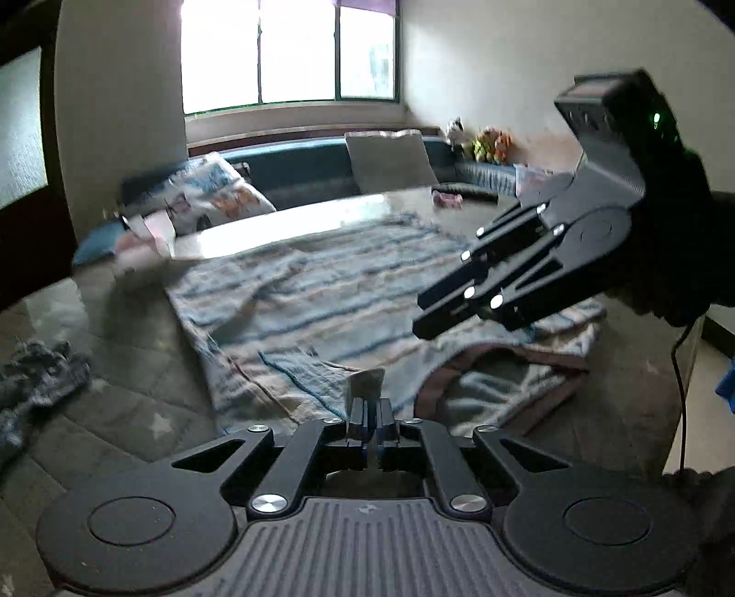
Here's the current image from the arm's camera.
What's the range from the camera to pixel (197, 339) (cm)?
Around 26.9 centimetres

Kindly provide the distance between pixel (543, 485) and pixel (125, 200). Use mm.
Around 2005 millimetres

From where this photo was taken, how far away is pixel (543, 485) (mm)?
Around 62 millimetres

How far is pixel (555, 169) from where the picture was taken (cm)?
Around 192.7 centimetres

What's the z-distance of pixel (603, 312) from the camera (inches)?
Around 12.6 inches

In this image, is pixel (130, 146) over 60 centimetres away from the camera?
Yes

